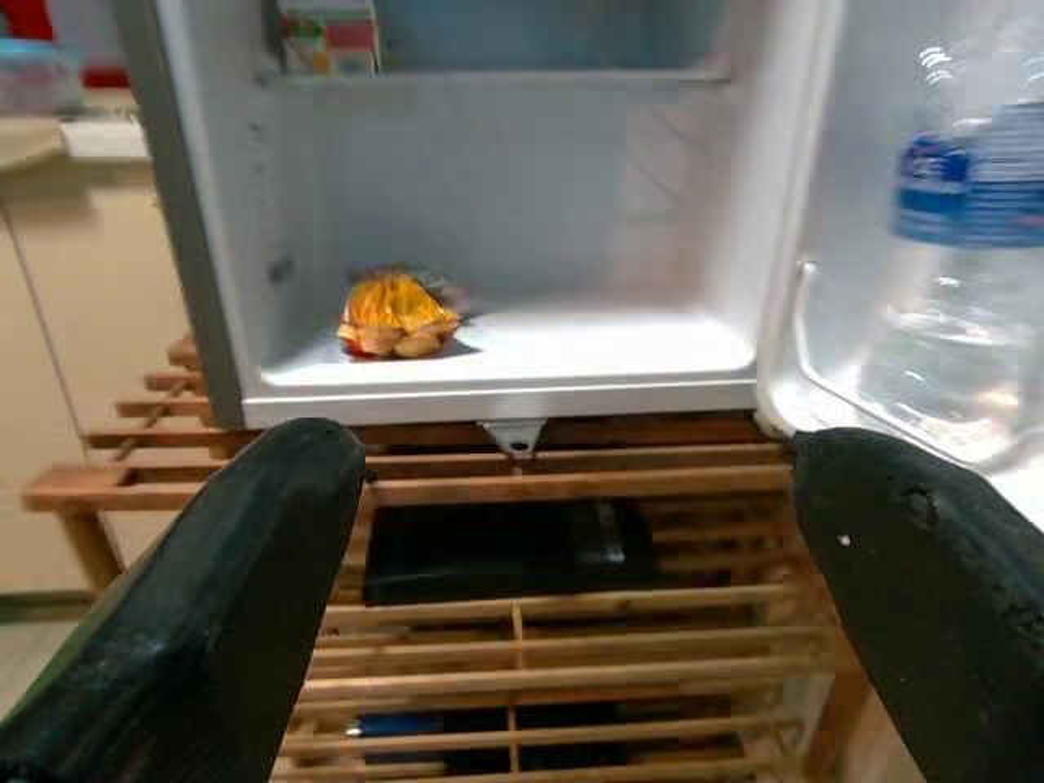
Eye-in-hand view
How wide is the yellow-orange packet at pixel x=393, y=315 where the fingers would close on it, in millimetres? Maybe 82 millimetres.
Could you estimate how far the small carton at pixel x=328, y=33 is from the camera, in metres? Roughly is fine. 0.46 metres, roughly.
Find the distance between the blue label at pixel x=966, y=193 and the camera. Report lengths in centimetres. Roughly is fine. Around 25 centimetres.
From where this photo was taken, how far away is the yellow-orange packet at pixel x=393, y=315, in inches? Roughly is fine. Roughly 18 inches.
